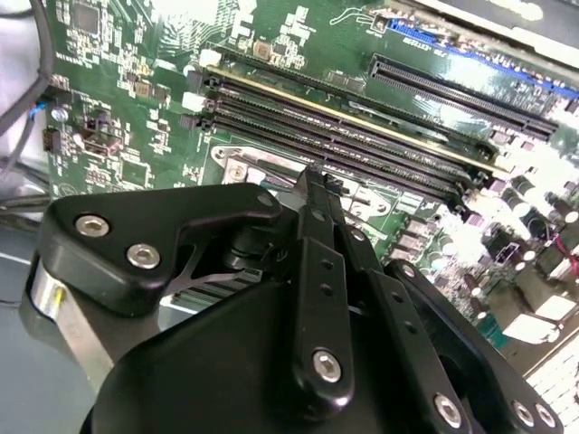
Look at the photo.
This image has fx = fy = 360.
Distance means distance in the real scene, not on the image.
Q: What's the straight distance from the spot at (171, 16) over to the spot at (153, 215)? Tell me briefly.
A: Just about 121 millimeters.
Q: distance from camera to the spot at (153, 215)? Tell me briefly.
A: About 83 millimeters from the camera.
Q: So which is further, the spot at (482, 209) or the spot at (220, 359)? Tell me briefly.
A: Looks like the spot at (482, 209).
